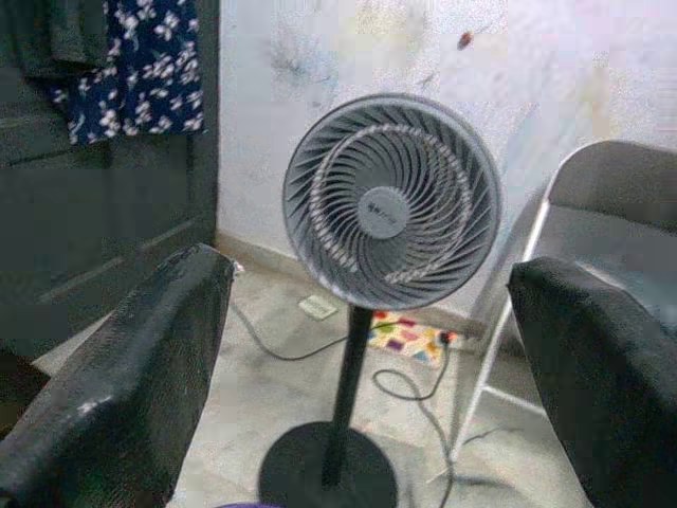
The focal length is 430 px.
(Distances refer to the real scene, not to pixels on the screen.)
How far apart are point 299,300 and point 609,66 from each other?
104.3cm

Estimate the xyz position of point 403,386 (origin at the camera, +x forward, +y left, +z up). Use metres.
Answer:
(1.145, -0.177, -0.360)

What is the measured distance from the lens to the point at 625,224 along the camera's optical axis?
985 millimetres

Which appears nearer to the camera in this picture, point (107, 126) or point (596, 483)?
point (596, 483)

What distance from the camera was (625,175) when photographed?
942mm

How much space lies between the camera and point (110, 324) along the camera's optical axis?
64mm

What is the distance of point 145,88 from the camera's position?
3.410 ft

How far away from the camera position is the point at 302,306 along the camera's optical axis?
138.7 centimetres

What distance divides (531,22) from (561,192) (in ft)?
1.310

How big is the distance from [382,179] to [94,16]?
0.724 meters

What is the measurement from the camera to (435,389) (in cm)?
115.2

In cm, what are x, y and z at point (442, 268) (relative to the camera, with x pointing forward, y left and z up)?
(52.2, -12.8, -2.0)

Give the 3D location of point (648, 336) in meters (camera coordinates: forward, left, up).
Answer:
(0.064, -0.047, -0.013)

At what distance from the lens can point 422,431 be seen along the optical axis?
1.033m

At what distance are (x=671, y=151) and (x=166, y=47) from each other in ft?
3.821

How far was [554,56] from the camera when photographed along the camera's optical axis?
100.1 centimetres

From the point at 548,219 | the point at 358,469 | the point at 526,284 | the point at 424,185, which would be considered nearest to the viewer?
the point at 526,284

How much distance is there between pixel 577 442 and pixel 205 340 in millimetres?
70

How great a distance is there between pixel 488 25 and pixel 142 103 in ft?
2.817

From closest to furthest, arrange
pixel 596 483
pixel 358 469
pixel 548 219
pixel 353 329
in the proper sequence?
pixel 596 483
pixel 353 329
pixel 358 469
pixel 548 219

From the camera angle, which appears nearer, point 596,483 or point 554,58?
point 596,483

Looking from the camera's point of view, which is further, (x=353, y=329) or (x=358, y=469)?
(x=358, y=469)

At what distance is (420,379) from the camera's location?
1.176m
